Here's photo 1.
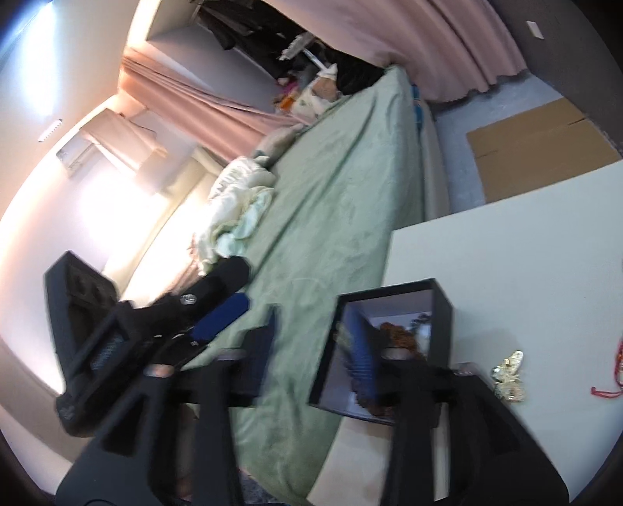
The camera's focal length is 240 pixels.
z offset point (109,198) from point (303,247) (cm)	105
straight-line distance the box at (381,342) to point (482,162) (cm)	108
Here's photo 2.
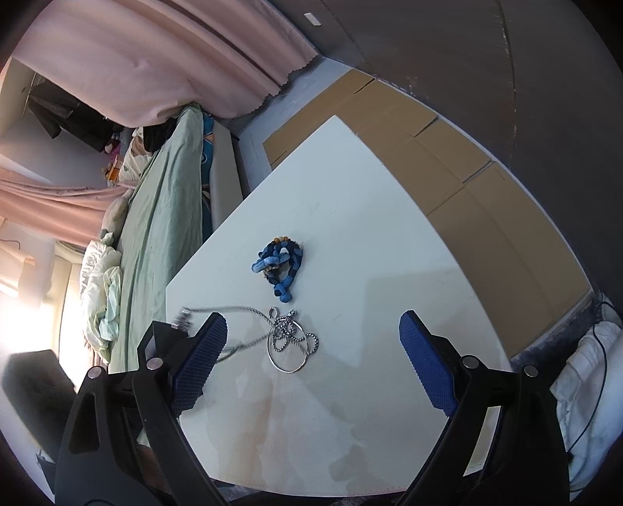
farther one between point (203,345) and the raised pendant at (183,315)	raised pendant at (183,315)
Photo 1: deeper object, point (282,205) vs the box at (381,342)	point (282,205)
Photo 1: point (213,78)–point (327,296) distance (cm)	228
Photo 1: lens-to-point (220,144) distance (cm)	206
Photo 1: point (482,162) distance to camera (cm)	79
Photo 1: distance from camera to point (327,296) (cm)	35
